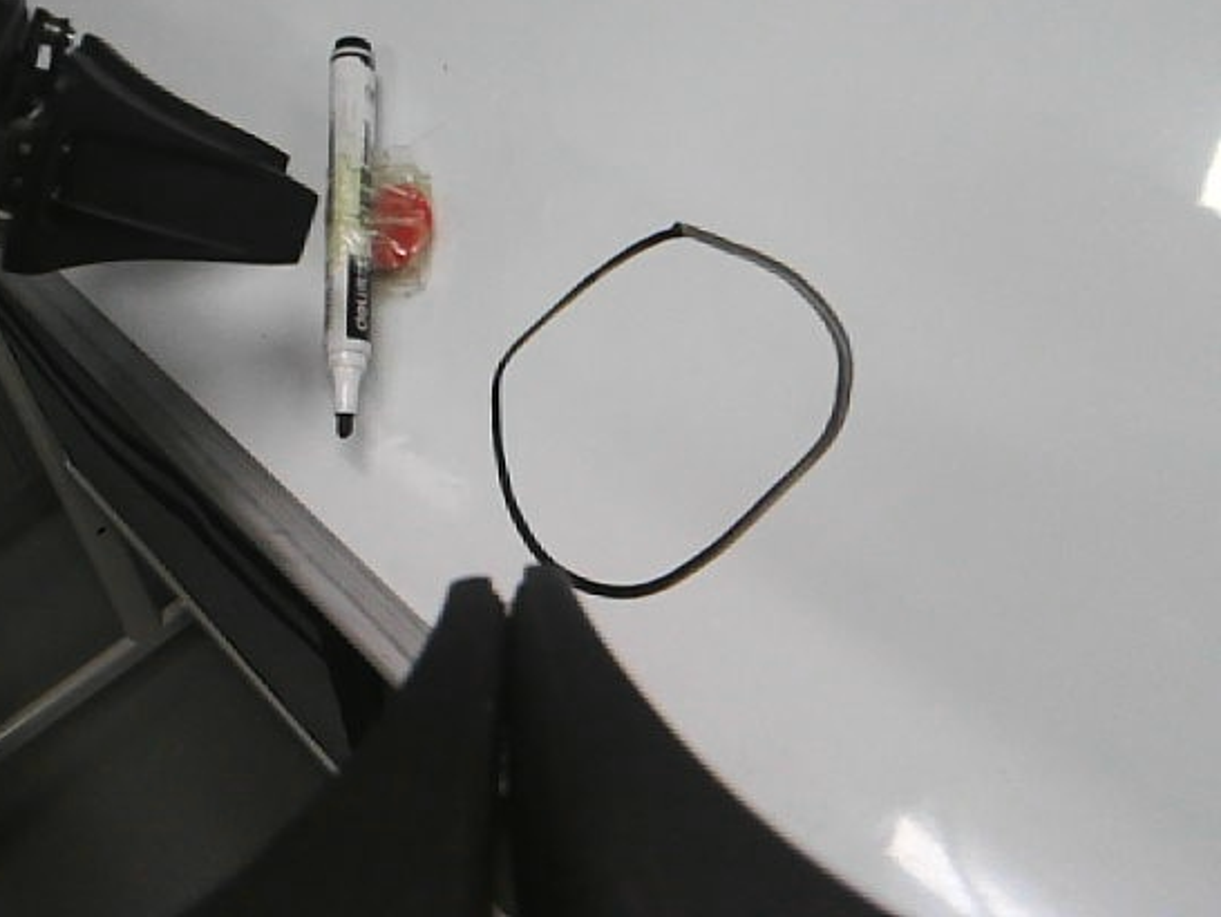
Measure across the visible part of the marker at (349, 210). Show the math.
Physical span ≈ 13.6 cm
Edge pixels: (345, 437), (353, 39)
Span in the image = sqrt((353 - 345)^2 + (437 - 39)^2) = 398 px
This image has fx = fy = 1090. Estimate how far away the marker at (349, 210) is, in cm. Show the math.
Distance = focal length * physical span / span in the image = 1090 * 13.6 / 398 = 37.2 cm
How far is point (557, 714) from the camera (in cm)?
8.4
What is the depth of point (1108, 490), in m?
0.261
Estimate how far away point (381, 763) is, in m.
0.077
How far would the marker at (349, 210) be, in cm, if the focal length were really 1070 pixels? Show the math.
Distance = focal length * physical span / span in the image = 1070 * 13.6 / 398 = 36.6 cm
